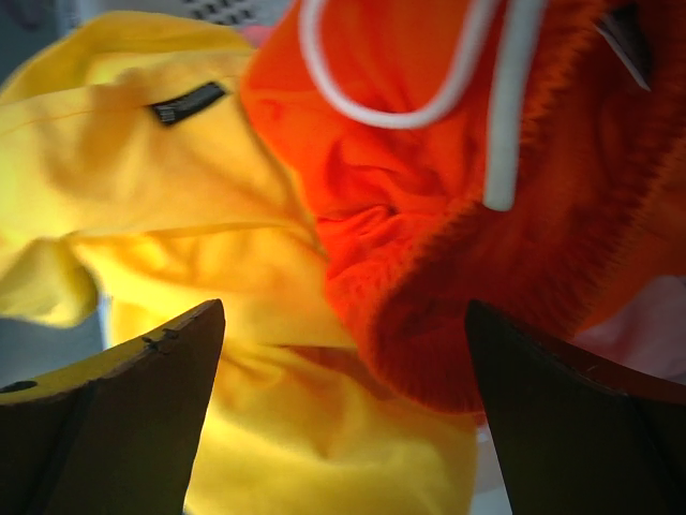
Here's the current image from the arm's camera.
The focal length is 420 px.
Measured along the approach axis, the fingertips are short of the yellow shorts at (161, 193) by 4.8 centimetres.
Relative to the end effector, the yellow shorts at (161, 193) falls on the left.
